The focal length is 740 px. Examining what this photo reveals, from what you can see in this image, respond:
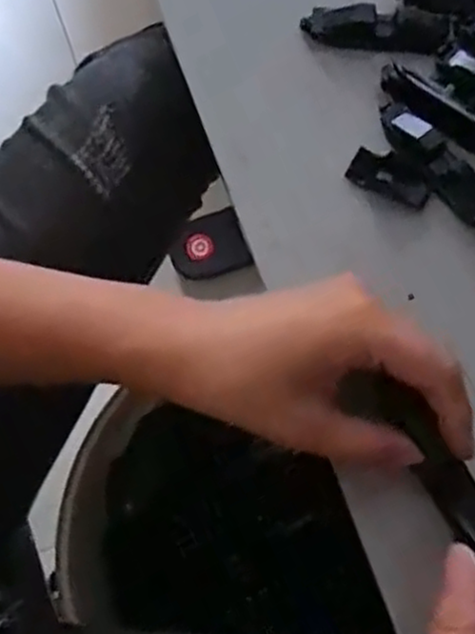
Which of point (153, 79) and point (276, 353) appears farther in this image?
point (153, 79)

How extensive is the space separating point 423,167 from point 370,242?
0.145ft

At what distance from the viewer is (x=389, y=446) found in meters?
0.30

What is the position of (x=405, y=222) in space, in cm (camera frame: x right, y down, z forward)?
(8.2, -4.6, 35.0)

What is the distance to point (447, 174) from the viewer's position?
343 millimetres

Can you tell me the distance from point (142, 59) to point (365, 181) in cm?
16.5

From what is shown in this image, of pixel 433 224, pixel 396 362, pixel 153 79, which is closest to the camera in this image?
pixel 396 362

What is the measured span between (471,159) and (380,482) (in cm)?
15.6

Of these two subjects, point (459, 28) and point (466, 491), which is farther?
point (459, 28)

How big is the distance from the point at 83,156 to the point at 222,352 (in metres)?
0.18

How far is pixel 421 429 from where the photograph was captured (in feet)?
1.01

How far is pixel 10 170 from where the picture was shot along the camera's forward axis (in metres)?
0.44

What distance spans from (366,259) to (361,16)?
126 millimetres

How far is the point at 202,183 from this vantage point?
0.50 m

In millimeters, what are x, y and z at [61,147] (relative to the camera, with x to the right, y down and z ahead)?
(-98, -95, 415)

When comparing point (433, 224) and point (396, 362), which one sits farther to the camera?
point (433, 224)

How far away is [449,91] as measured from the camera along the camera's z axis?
0.35 meters

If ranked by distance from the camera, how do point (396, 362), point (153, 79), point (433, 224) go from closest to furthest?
point (396, 362) → point (433, 224) → point (153, 79)

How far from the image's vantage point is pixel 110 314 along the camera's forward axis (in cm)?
30.0

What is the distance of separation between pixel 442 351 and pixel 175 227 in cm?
27.0

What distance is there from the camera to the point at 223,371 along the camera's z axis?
290mm

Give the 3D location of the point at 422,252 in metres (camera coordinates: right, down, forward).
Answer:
(0.089, -0.031, 0.347)

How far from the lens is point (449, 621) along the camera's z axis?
10.55 inches
